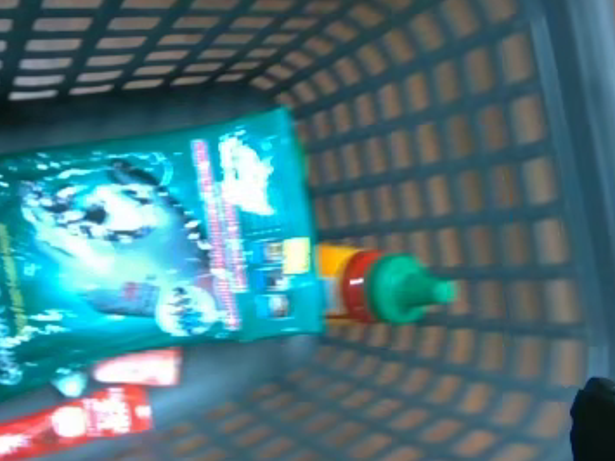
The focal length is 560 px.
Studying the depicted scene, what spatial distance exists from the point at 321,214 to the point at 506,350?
0.559ft

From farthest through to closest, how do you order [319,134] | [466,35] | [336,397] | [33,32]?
[319,134] > [336,397] > [466,35] > [33,32]

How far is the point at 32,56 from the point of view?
274 mm

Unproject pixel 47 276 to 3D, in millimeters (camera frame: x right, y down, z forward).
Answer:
(-143, 25, 303)

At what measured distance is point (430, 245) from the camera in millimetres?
385

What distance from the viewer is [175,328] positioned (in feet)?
1.07

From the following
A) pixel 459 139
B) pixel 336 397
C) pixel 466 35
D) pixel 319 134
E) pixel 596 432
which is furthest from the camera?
pixel 319 134

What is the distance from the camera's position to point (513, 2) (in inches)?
11.71

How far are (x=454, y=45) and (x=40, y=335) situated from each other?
0.28 m

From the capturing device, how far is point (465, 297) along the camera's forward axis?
0.38 meters

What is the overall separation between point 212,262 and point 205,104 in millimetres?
143

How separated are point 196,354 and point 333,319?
10.9cm

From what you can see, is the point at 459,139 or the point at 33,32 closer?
the point at 33,32

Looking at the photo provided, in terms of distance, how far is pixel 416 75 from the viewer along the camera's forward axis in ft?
1.15

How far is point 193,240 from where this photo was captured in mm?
324

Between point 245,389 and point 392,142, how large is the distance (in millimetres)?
207

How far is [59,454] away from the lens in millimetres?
339

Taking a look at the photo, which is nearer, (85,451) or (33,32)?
(33,32)

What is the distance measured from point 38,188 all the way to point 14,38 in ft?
0.28

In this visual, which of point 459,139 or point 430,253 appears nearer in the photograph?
point 459,139

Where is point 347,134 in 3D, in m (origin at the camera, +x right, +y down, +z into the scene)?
(0.028, -0.070, 0.409)

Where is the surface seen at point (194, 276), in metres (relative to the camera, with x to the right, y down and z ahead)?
(-0.066, 0.027, 0.326)

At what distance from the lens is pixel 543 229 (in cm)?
32.7
